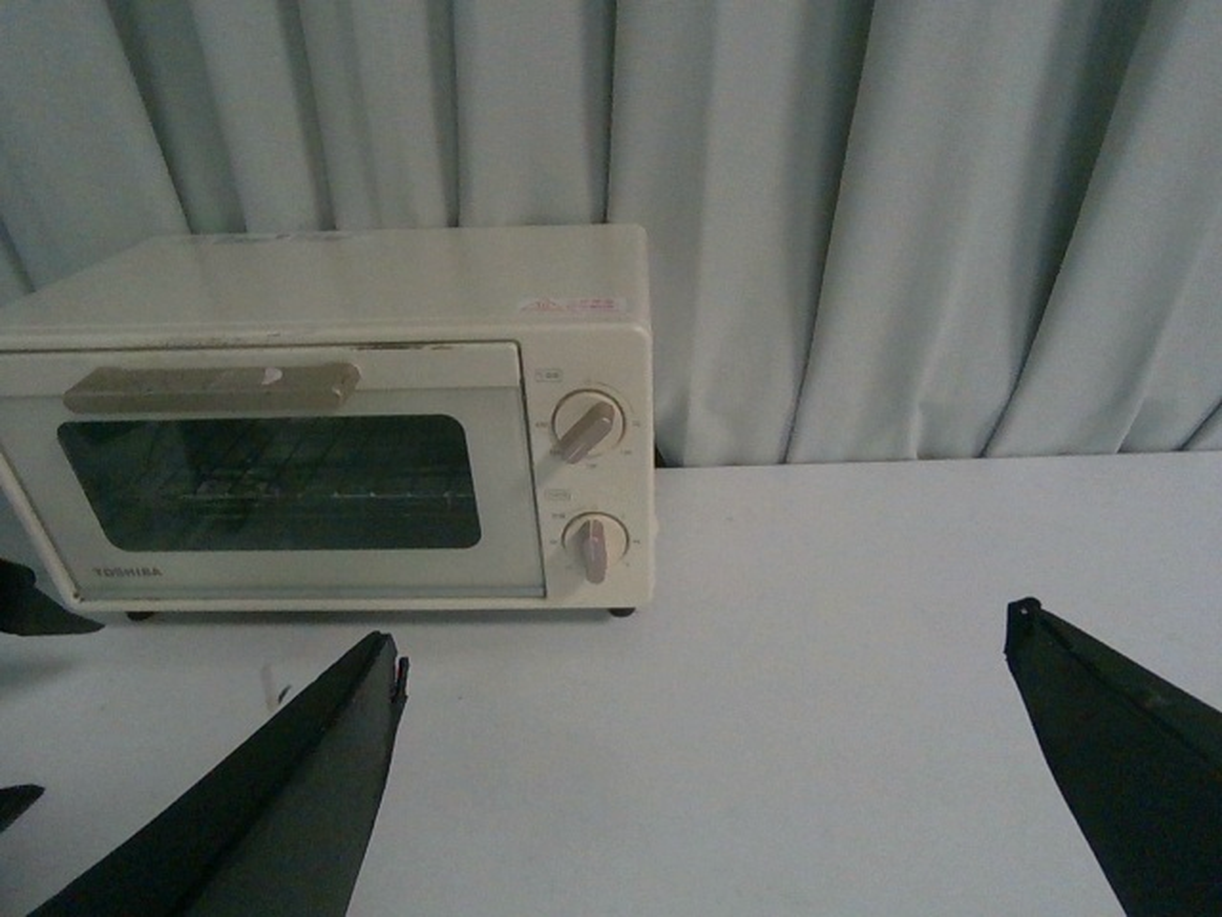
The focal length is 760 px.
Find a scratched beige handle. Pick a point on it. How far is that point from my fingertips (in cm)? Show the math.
Where the fingertips would meet: pixel (671, 638), depth ≈ 10.0 cm
Scratched beige handle: pixel (111, 390), depth ≈ 35.6 cm
Forward = object depth - fingertip depth = 35.6 - 10.0 = 25.6 cm
Right of the fingertips ≈ -24.4 cm
Down from the fingertips ≈ -5.9 cm
Total distance = √(forward² + right² + down²) = √(25.6² + (-24.4)² + (-5.9)²) = 35.9 cm
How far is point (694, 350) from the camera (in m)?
0.578
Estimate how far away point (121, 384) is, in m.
0.359
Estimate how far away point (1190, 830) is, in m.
0.073
